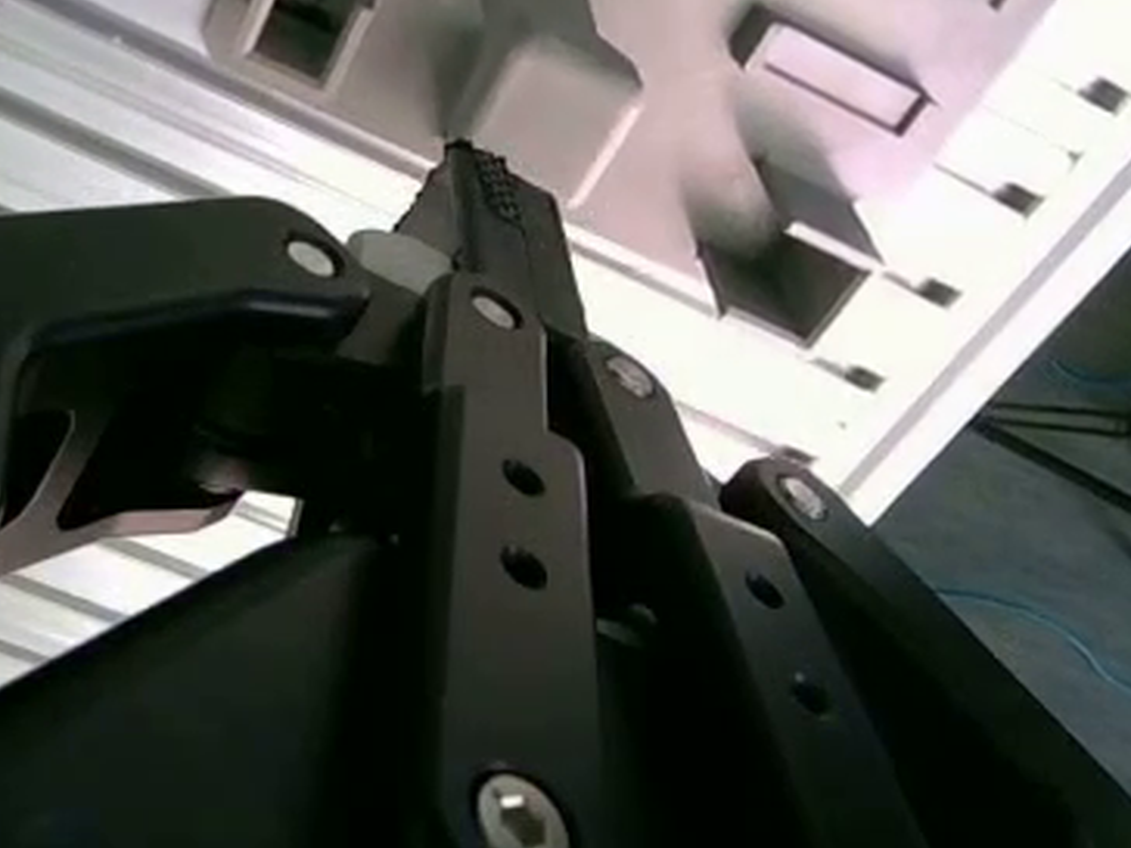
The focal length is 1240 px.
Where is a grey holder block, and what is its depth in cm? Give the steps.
Pixel: (787, 287)
Edge pixels: (746, 318), (835, 195)
Size in the image = sqrt((835 - 746)^2 + (318 - 195)^2) = 152 px
Physical size ≈ 4.7 cm
Distance = focal length * physical size / size in the image = 1240 * 4.7 / 152 = 38.3 cm
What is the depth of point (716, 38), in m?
0.359
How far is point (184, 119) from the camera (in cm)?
38.7
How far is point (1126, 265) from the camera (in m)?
1.304
